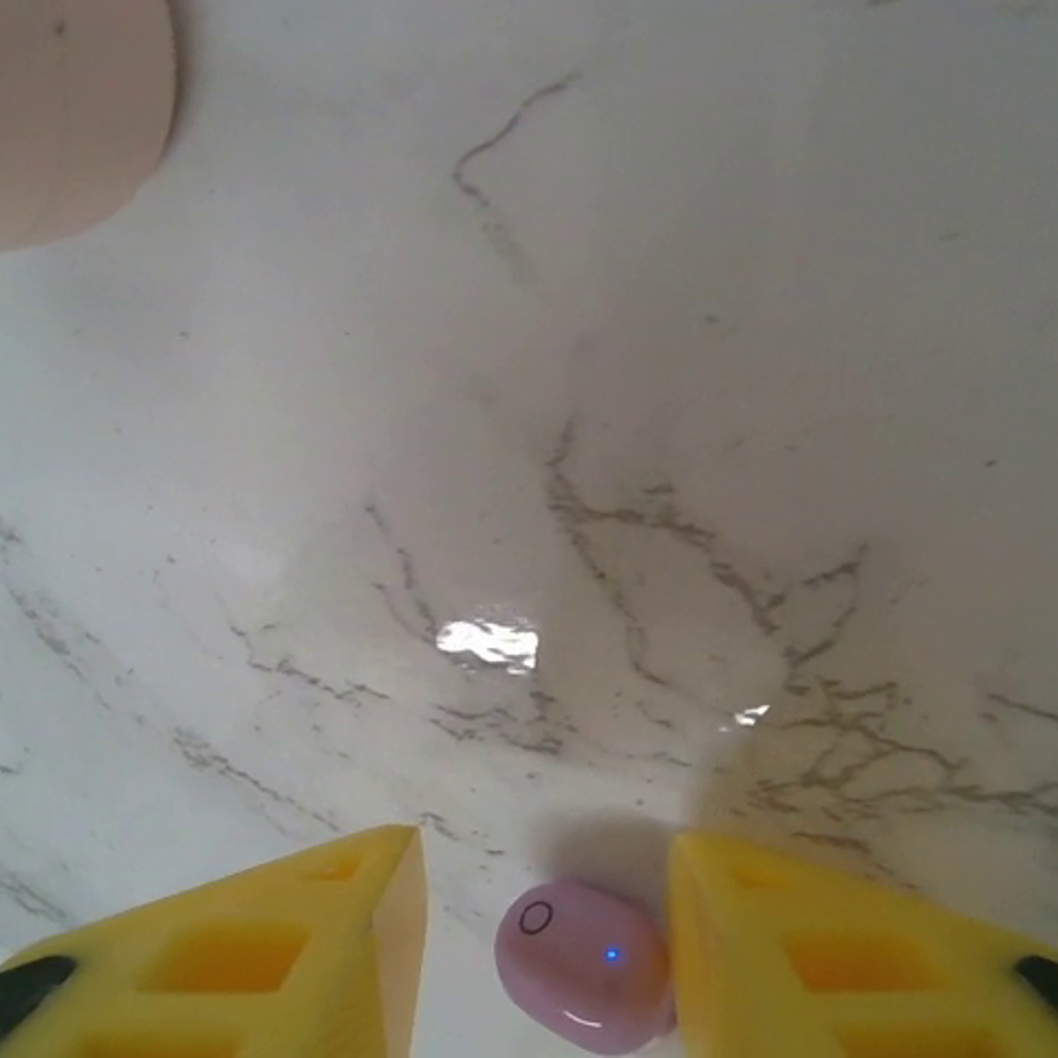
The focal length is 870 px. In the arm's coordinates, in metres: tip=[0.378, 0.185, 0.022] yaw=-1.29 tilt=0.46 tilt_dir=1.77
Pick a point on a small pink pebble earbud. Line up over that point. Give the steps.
Small pink pebble earbud: pixel (583, 964)
Where the gripper would land: (582, 813)
Gap right in the picture ≈ 0.005 m
Gap up in the picture ≈ -0.010 m
Picture right, in the arm's axes = (cos(yaw), sin(yaw)) = (cos(-1.29), sin(-1.29)) = (0.277, -0.961)
Picture up, in the arm's axes = (-sin(yaw), cos(yaw)) = (0.961, 0.277)
Move = gap right · picture right + gap up · picture up = 0.005 · (0.277, -0.961) + (-0.010) · (0.961, 0.277) = (-0.008, -0.008) m
Goal = tip + move = (0.378, 0.185) + (-0.008, -0.008) = (0.370, 0.177) m
Distance to move = √((-0.008)² + (-0.008)²) = 0.011 m
Lined up before moving (within 0.02 m)? 0.011 < 0.02, so yes
